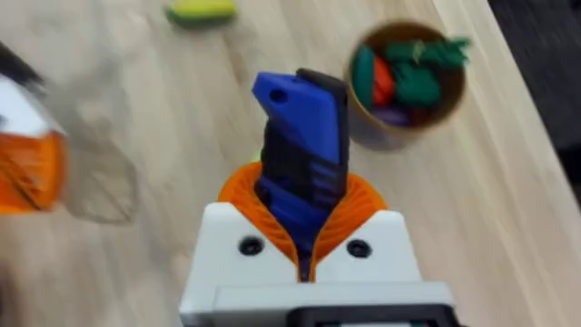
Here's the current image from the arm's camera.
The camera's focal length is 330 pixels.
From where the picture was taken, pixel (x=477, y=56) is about 0.497 m away.
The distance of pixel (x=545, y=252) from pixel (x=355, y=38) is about 0.400 m.
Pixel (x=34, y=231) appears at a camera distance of 0.382 m.
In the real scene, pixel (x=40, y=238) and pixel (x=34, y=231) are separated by 0.011 m, point to point.
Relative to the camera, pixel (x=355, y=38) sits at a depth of 0.475 m.
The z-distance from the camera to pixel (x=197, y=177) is 0.415 m.
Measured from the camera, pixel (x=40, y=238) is 0.382 m away.
